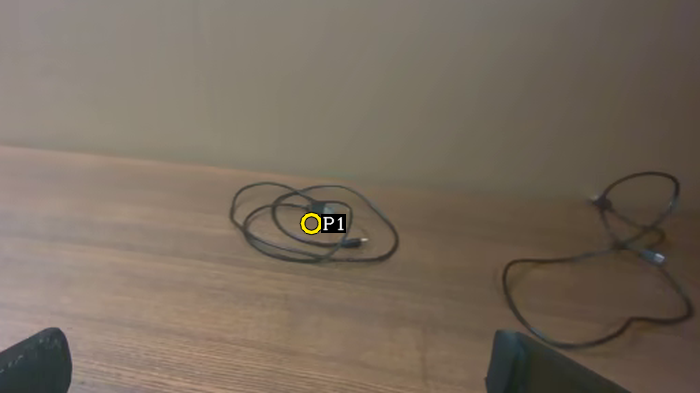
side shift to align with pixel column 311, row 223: right: 2.7 cm
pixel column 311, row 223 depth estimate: 51.8 cm
